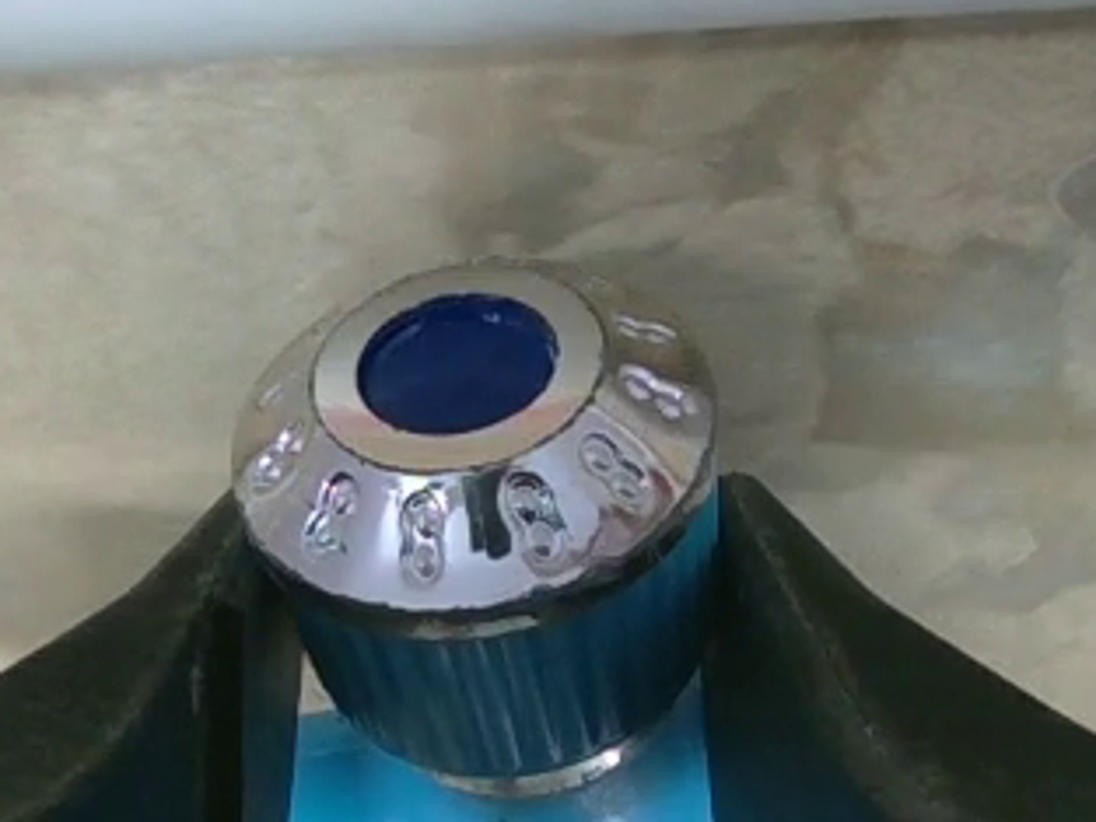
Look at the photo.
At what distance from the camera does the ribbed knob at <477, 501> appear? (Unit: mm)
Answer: 107 mm
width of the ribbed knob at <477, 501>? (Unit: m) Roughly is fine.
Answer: 0.03 m
